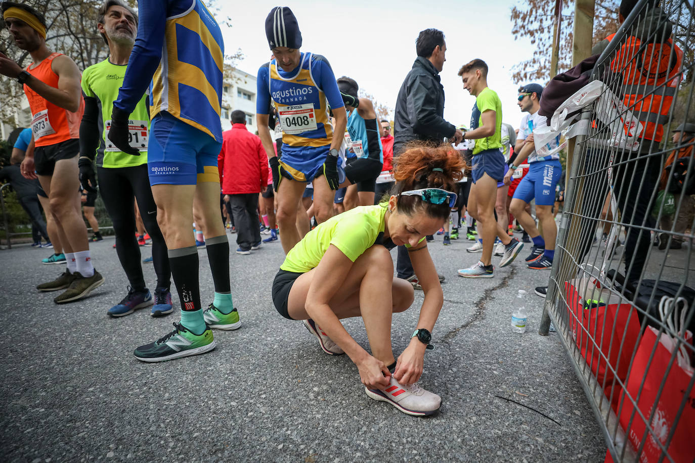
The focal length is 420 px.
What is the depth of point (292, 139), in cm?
267.7
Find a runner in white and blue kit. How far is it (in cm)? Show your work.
Pixel: (535, 182)
Edge pixels: (529, 85), (542, 269)
Size in pixels = sqrt((542 - 529)^2 + (269 - 85)^2) = 184 px
True size: about 147.9 cm
Distance from the camera = focal length * true size / size in pixels = 420 * 147.9 / 184 = 337.6 cm
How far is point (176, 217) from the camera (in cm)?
172.9
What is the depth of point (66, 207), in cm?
259.3
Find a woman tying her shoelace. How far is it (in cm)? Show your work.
Pixel: (366, 277)
Edge pixels: (368, 396), (410, 148)
Size in pixels = sqrt((410 - 368)^2 + (396 - 148)^2) = 252 px
True size: about 84.6 cm
Distance from the camera = focal length * true size / size in pixels = 420 * 84.6 / 252 = 141.0 cm
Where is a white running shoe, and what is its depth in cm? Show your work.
Pixel: (406, 398)
Edge pixels: (364, 388), (439, 405)
Size in pixels = sqrt((439 - 364)^2 + (405 - 388)^2) = 77 px
True size: about 24.1 cm
Distance from the camera = focal length * true size / size in pixels = 420 * 24.1 / 77 = 131.5 cm
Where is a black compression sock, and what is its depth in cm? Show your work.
Pixel: (186, 276)
Edge pixels: (181, 247), (191, 310)
Size in pixels = sqrt((191 - 181)^2 + (310 - 247)^2) = 64 px
True size: about 26.3 cm
Distance from the camera = focal length * true size / size in pixels = 420 * 26.3 / 64 = 172.6 cm
